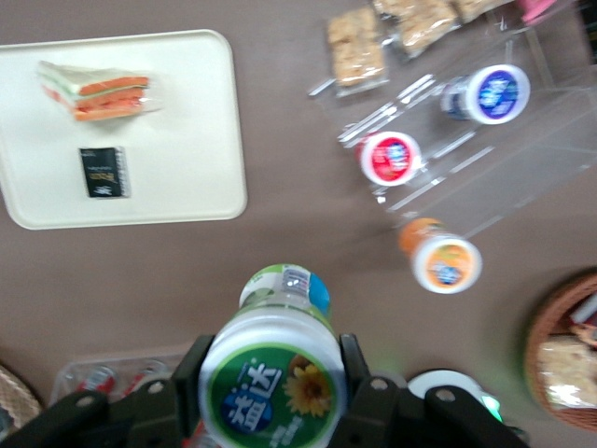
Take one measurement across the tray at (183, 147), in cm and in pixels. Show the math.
Actual span ≈ 26.9 cm
Edges: (113, 38), (125, 224)
Span in the image = √((125 - 113)² + (224 - 38)²) = 186 px
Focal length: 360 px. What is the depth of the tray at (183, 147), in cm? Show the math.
Depth = focal length × actual span / span in the image = 360 × 26.9 / 186 = 52.1 cm
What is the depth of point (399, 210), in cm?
54.9
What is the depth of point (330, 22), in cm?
47.6
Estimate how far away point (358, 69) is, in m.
0.447
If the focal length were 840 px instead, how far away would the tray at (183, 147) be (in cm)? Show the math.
Depth = focal length × actual span / span in the image = 840 × 26.9 / 186 = 121.5 cm
